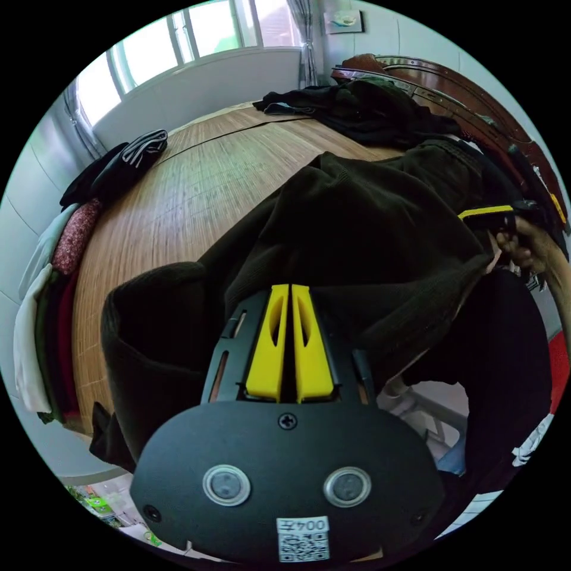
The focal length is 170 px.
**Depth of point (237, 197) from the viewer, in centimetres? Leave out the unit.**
27.2

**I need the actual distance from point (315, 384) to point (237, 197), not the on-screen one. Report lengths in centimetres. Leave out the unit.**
31.4

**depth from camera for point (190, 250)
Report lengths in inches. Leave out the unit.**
9.2

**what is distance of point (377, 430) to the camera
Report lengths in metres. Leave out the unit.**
0.040

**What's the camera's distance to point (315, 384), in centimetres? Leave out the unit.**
6.4

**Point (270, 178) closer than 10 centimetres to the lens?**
Nope.

